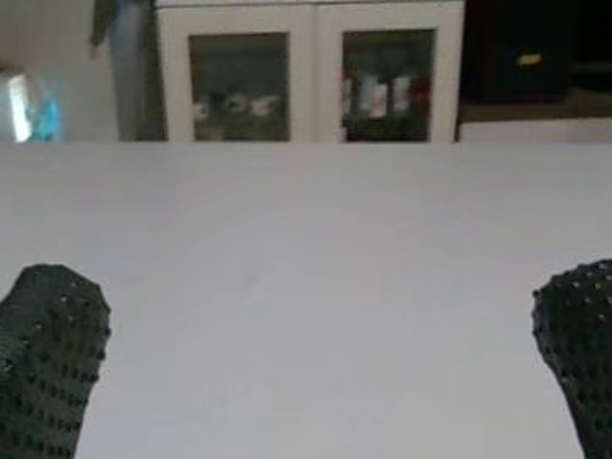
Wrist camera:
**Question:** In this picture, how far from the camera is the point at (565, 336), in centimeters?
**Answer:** 10 cm

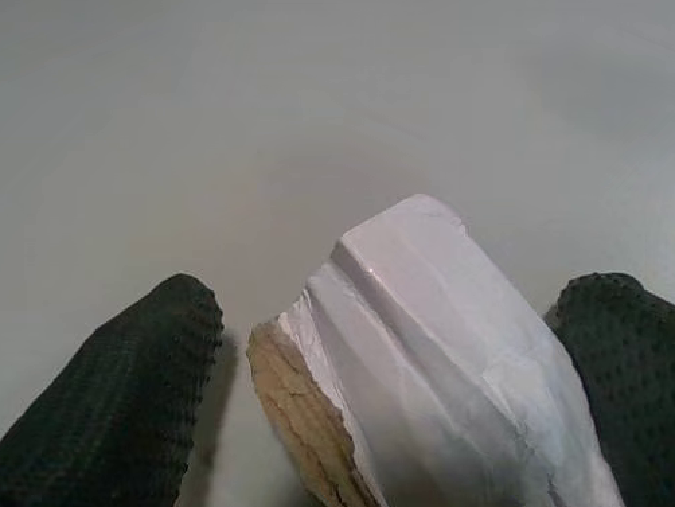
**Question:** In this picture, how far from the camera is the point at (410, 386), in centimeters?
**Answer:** 8 cm

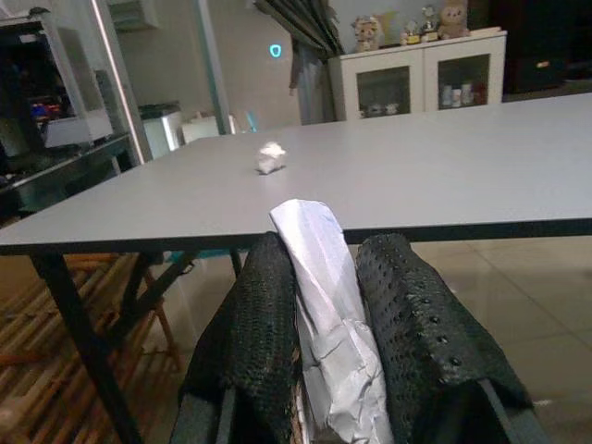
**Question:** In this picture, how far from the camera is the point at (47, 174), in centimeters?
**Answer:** 100 cm

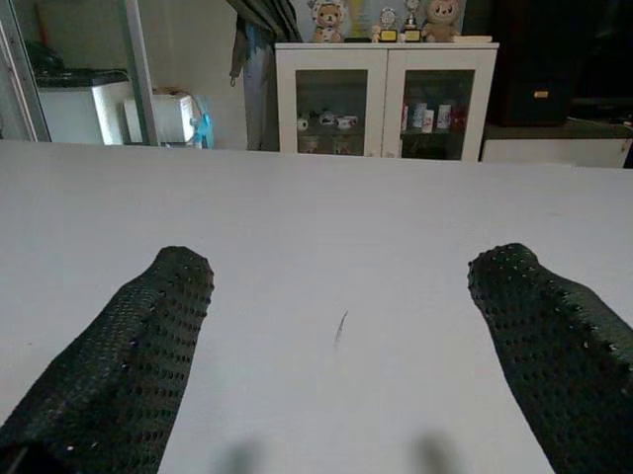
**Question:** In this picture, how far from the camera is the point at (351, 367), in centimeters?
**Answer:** 22 cm

